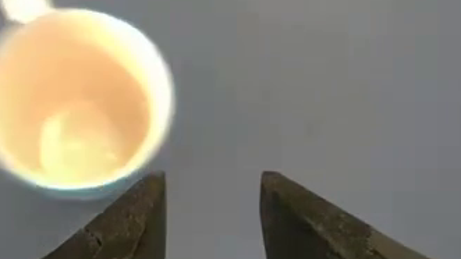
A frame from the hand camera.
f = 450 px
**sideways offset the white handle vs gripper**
0.08 metres to the left to line up with the white handle.

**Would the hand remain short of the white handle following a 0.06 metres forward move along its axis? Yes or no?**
Yes

